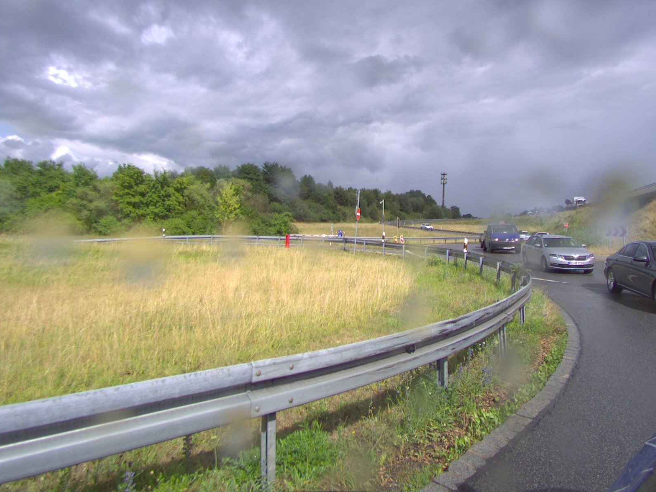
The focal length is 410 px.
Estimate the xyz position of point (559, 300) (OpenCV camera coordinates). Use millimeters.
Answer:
(5545, 1248, 9699)

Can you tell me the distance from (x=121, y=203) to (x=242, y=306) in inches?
1827

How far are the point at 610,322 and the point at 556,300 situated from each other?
2.44 m

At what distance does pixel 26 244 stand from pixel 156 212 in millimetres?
24149

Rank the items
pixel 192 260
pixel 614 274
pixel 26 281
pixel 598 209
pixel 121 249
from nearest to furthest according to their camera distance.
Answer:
1. pixel 614 274
2. pixel 26 281
3. pixel 192 260
4. pixel 121 249
5. pixel 598 209

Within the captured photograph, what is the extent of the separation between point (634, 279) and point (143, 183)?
5366 centimetres

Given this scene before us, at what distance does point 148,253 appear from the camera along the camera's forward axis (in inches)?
994

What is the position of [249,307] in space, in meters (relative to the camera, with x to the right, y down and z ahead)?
(-1.65, 1.24, 8.61)

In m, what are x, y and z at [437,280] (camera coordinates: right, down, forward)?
(3.79, 1.16, 14.12)

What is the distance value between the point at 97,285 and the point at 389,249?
1847 cm

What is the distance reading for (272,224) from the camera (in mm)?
55347

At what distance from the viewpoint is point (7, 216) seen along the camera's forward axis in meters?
47.0

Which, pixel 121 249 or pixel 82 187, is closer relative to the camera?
pixel 121 249

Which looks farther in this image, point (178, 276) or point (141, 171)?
point (141, 171)

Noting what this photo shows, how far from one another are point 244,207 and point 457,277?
43.3 meters

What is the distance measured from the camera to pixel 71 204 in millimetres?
48364

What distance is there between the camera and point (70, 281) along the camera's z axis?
16.4 m

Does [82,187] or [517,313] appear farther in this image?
[82,187]

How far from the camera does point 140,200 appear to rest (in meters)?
50.1

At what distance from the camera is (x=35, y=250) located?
83.4 ft

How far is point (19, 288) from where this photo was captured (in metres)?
14.6

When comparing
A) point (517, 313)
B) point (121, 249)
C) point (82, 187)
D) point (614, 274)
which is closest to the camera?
point (517, 313)

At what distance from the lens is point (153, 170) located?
5143 cm
